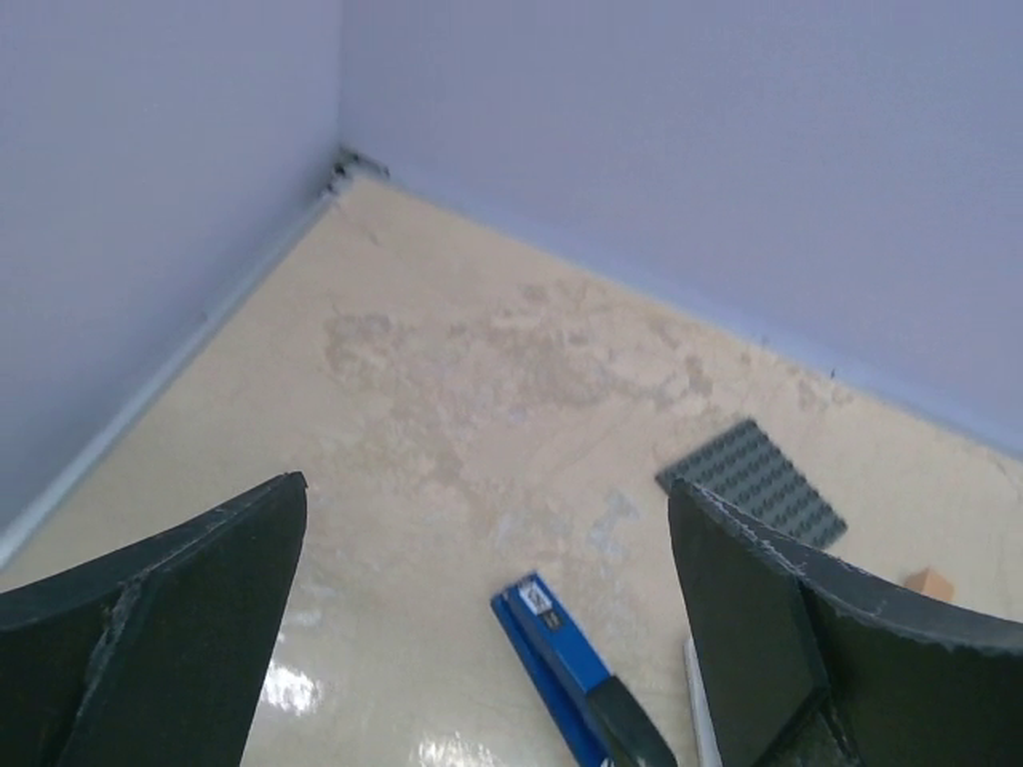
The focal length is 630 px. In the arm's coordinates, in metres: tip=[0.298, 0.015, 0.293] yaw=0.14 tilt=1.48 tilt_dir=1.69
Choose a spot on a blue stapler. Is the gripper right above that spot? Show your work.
Blue stapler: at (605, 727)
Going straight down, the gripper lands at: (386, 704)
Offset right in the image ≈ 0.119 m
Offset up in the image ≈ -0.016 m
Image right, in the arm's axes = (cos(yaw), sin(yaw)) = (cos(0.14), sin(0.14)) = (0.990, 0.140)
Image up, in the arm's axes = (-sin(yaw), cos(yaw)) = (-0.140, 0.990)
Move = offset right · image right + offset up · image up = 0.119 · (0.990, 0.140) + (-0.016) · (-0.140, 0.990) = (0.120, 0.001) m
New position = tip + move = (0.298, 0.015) + (0.120, 0.001) = (0.418, 0.016) m
Length of the move = √(0.120² + 0.001²) = 0.120 m
Lined up (within 0.02 m)? 0.120 ≥ 0.02, so no
